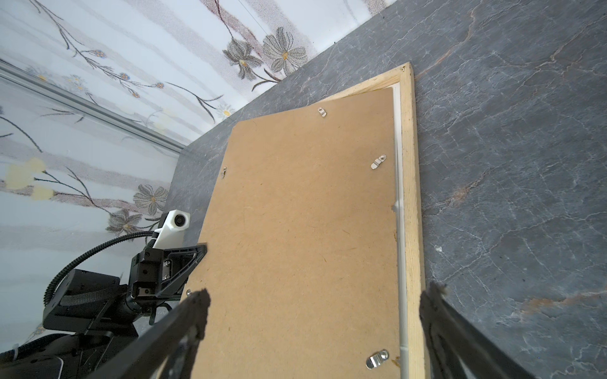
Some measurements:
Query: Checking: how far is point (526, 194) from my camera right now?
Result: Somewhere near 19.4 centimeters.
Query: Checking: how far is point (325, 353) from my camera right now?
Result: Somewhere near 22.0 centimeters.
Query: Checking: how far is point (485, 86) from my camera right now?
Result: Somewhere near 24.4 centimeters.
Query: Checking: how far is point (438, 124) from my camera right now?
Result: Somewhere near 26.4 centimeters.
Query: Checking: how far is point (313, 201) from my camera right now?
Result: Somewhere near 29.7 centimeters.
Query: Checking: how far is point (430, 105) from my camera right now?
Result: Somewhere near 27.7 centimeters.
